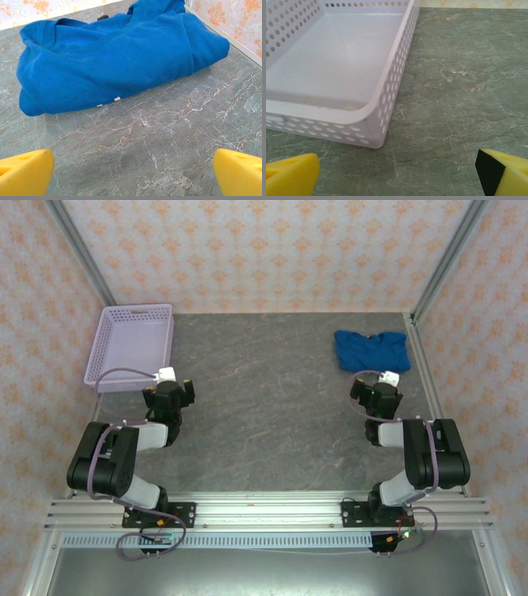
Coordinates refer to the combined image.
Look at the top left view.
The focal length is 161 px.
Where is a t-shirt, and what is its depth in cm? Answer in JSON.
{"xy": [110, 57], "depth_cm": 17.4}
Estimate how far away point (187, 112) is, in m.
0.177
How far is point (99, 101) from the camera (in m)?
0.180
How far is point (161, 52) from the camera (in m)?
0.176
